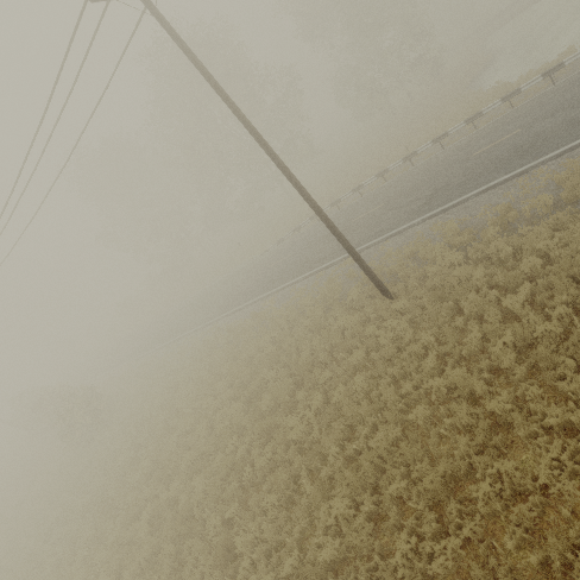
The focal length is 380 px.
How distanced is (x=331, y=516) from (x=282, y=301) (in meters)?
13.3

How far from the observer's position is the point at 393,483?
8197mm

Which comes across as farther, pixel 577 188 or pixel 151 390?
pixel 151 390

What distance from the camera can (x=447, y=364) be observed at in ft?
32.3

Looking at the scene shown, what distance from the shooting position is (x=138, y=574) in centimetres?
1239

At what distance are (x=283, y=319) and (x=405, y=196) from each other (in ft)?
29.2

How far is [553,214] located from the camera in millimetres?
10783

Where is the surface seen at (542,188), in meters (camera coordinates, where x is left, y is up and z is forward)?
(-8.62, 3.47, 11.97)

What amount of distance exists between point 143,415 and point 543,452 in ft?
67.6

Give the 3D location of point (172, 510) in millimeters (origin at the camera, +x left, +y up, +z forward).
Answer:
(3697, -7049, 13362)

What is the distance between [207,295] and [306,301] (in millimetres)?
17156

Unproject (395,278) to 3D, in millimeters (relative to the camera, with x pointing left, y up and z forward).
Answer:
(-4145, 481, 14539)

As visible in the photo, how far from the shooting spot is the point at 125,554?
44.1 ft

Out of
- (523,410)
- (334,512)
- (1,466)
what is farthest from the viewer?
(1,466)

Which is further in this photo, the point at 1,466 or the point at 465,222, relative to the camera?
the point at 1,466

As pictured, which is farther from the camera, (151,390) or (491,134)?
(151,390)

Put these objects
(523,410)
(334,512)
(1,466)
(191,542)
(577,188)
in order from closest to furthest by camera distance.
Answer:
1. (523,410)
2. (334,512)
3. (577,188)
4. (191,542)
5. (1,466)

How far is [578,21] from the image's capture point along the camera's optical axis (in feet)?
75.6

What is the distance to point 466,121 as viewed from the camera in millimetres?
19398
